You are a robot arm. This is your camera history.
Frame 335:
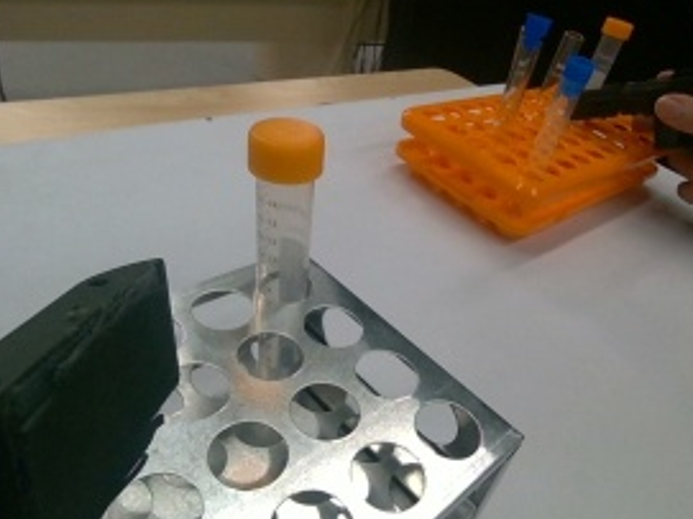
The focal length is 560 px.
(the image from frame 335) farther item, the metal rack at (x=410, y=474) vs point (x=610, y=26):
point (x=610, y=26)
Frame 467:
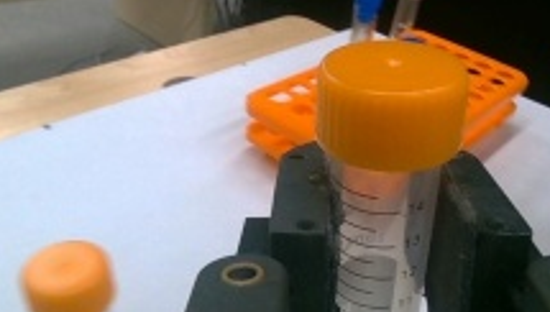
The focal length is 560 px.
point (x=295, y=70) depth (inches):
21.7
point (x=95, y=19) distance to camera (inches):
89.7
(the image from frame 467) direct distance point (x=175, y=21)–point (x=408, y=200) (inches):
81.6
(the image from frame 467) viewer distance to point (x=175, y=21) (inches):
81.3
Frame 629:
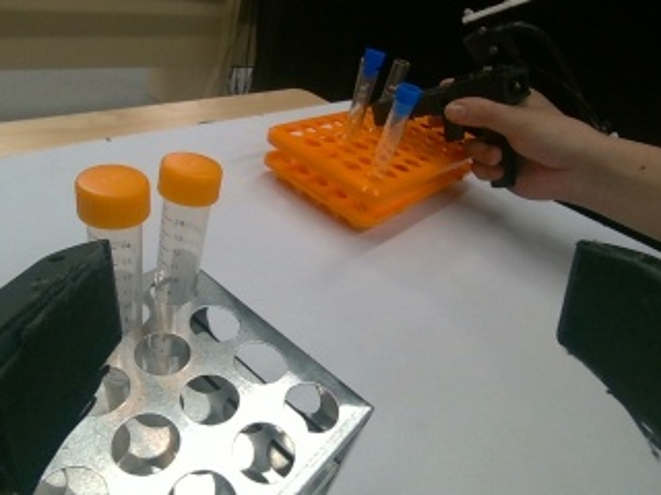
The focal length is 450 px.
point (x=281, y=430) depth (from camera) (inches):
5.4
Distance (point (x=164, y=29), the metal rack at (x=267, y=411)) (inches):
69.6
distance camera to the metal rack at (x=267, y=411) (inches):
5.6
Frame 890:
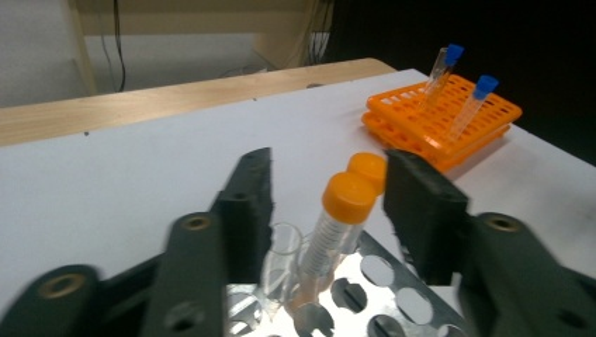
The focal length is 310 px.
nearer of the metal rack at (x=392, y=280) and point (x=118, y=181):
metal rack at (x=392, y=280)
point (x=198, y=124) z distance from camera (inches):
13.9
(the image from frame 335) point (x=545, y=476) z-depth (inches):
9.1
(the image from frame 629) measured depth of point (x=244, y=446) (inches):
5.1
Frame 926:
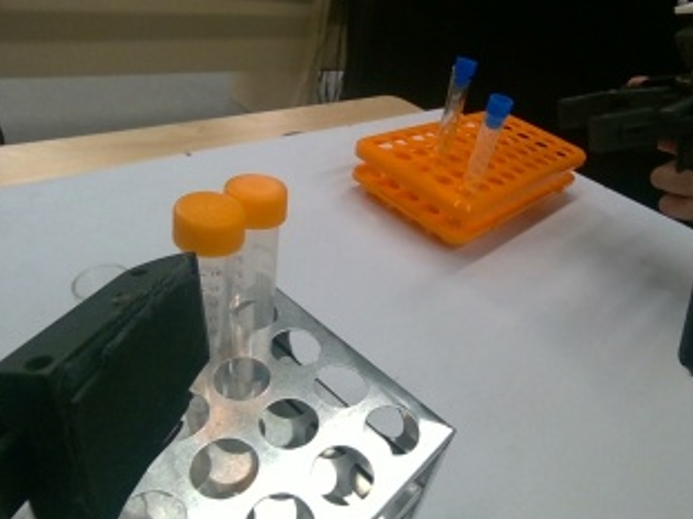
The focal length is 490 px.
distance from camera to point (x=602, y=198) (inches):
20.6
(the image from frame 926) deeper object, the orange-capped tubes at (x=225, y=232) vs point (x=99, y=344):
orange-capped tubes at (x=225, y=232)
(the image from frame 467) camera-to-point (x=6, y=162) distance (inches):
15.1
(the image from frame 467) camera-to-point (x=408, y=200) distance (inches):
3.4
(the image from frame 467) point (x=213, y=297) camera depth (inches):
2.7
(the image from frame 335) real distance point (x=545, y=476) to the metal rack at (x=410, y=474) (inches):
4.8
